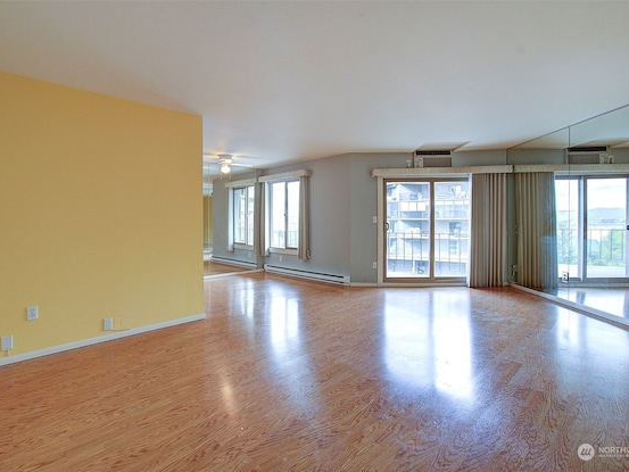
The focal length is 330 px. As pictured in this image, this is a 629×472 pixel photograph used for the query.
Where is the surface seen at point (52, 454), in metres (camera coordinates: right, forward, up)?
(-1.33, 1.61, -1.11)

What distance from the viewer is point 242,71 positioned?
8.73 ft

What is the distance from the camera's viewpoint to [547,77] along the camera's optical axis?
294cm

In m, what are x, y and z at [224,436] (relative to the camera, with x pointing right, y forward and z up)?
(-0.50, 1.79, -1.10)

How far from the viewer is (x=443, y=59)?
256 centimetres

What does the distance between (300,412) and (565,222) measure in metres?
4.90

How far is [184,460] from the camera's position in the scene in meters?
1.60

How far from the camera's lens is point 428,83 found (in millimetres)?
2994

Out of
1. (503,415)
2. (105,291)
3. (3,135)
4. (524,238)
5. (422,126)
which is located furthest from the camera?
(524,238)

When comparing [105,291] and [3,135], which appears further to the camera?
[105,291]

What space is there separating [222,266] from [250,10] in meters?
5.91

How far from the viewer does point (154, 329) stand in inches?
135

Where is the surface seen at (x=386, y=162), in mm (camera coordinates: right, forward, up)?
(1254, 5942, 1311)

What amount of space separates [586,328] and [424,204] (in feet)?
9.60

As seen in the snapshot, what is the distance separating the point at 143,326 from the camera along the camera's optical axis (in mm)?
3369

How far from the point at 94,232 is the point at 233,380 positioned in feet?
6.42

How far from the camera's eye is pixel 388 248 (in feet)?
19.6

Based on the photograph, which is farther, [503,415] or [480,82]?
[480,82]

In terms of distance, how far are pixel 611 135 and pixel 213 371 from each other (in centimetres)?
551

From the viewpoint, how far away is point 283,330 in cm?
353

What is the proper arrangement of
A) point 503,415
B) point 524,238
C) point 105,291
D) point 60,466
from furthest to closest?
1. point 524,238
2. point 105,291
3. point 503,415
4. point 60,466

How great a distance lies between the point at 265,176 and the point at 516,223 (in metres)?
4.85

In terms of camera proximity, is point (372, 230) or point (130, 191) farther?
point (372, 230)
